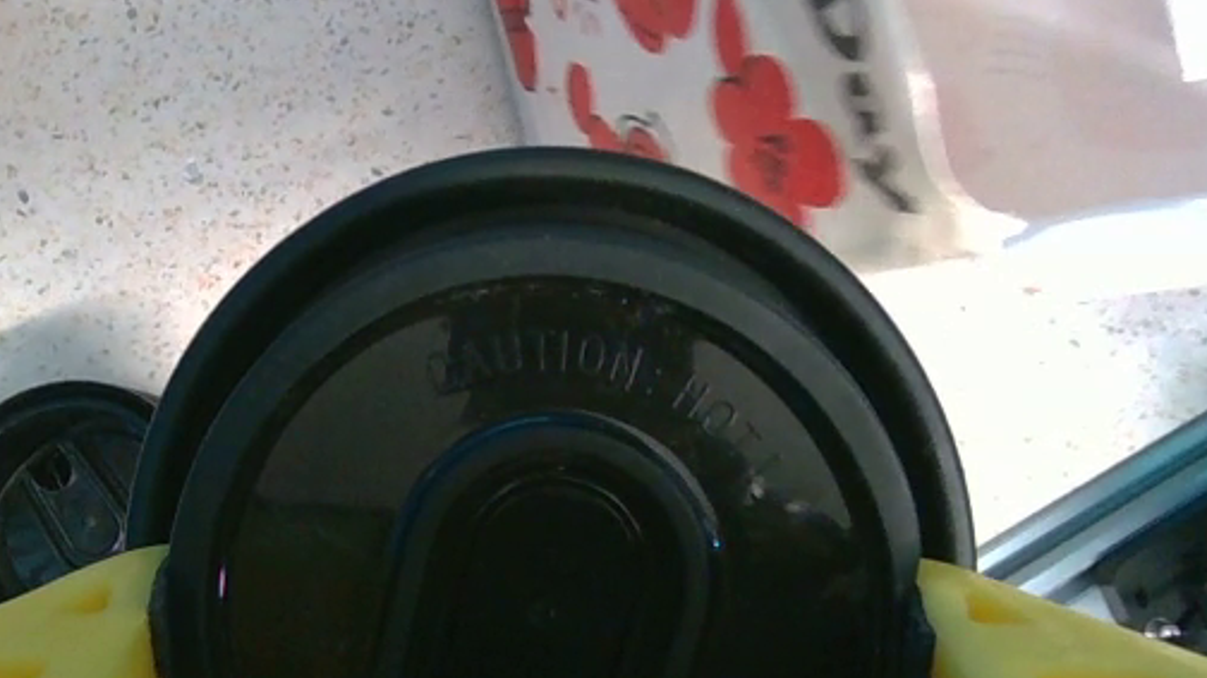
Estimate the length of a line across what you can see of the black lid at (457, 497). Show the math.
Physical size ≈ 8.2 cm
Edges: (137, 496), (963, 500)
Apparent size = sqrt((963 - 137)^2 + (500 - 496)^2) = 826 px
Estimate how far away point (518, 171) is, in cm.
9.2
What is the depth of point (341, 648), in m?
0.085
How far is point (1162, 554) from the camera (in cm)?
42.2
